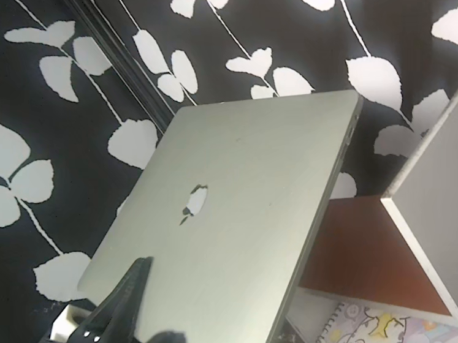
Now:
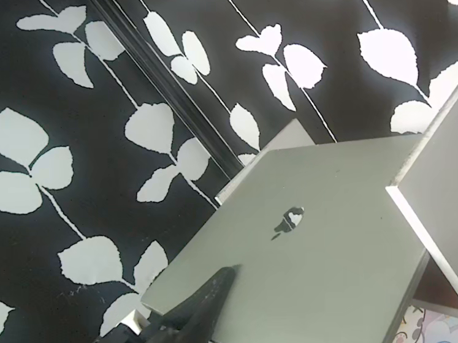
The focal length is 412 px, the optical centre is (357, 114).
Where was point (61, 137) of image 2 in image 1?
[43, 150]
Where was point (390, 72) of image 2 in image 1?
[375, 97]
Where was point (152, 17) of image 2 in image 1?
[142, 35]
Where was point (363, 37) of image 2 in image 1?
[351, 63]
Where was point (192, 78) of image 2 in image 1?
[179, 96]
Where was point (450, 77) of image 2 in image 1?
[433, 103]
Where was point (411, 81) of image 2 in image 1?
[395, 106]
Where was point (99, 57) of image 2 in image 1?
[85, 72]
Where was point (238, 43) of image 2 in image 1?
[228, 63]
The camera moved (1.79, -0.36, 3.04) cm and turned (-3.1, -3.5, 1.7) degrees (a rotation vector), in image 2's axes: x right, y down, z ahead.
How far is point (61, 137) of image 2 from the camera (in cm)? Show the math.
Match in image 1: (43, 150)
Lens distortion: small
Corrected for the turn = (43, 150) rotated by (3.1, 3.5, -1.7) degrees = (83, 135)
Shift in x = 83 - 61 = 22 px
Pixels from centre = 83 - 357 = -274 px
Depth = (focal length * move right - pixels from centre * move ahead) / shift = (412 * 1.79 - (-274) * 3.04) / 22 = (737.48 - (-832.96)) / 22 = 1570.44 / 22 = 71.4 cm
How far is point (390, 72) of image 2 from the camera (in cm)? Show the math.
Match in image 1: (375, 97)
Lens distortion: small
Corrected for the turn = (375, 97) rotated by (3.1, 3.5, -1.7) degrees = (400, 74)
Shift in x = 400 - 390 = 10 px
Pixels from centre = 400 - 357 = 43 px
Depth = (focal length * move right - pixels from centre * move ahead) / shift = (412 * 1.79 - 43 * 3.04) / 10 = (737.48 - 130.72) / 10 = 606.76 / 10 = 60.7 cm
